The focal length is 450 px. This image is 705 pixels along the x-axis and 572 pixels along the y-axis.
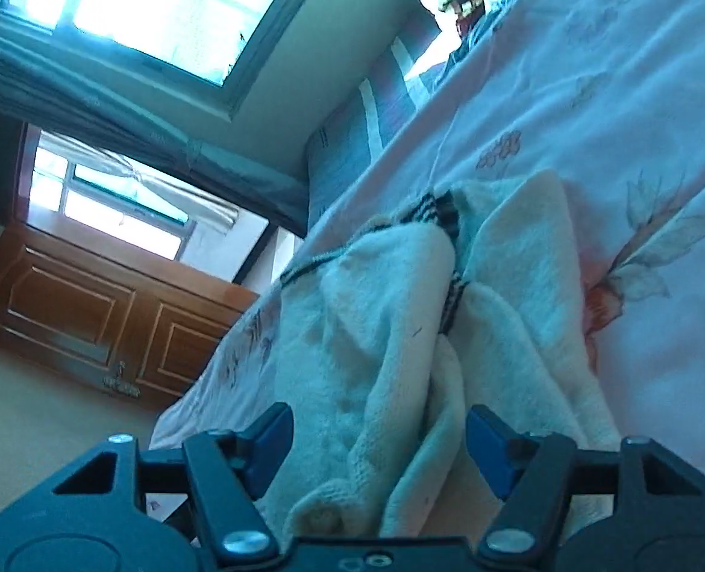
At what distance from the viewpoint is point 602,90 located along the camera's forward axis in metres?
0.21

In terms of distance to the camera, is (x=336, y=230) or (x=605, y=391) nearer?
(x=605, y=391)

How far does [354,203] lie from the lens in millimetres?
434

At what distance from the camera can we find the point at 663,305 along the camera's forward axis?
15.1cm

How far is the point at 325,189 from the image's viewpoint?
153.7 centimetres

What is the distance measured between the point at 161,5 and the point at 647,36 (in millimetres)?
2049

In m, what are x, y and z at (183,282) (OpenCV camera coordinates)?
(-1.042, -0.028, 2.635)

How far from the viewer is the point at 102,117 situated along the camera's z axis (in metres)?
1.62

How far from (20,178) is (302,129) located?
165.8 cm

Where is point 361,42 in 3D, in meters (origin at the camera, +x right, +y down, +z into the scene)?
(0.022, -0.989, 1.632)

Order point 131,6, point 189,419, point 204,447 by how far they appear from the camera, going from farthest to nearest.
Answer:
point 131,6, point 189,419, point 204,447

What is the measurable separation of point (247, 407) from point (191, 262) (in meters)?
3.93

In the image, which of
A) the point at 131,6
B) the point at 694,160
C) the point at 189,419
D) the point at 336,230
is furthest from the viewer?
the point at 131,6

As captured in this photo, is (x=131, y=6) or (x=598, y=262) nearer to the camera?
(x=598, y=262)

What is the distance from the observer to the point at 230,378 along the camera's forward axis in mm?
628

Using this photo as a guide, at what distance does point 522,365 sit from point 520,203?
0.09 m

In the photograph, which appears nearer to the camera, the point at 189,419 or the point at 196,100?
the point at 189,419

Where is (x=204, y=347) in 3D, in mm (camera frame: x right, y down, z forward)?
(-847, 344, 2453)

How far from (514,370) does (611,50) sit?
20.5cm

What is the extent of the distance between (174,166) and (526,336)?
6.475ft

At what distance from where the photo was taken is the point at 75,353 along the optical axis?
6.608ft

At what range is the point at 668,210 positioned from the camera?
0.16m

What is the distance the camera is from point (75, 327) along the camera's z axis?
207.4 cm
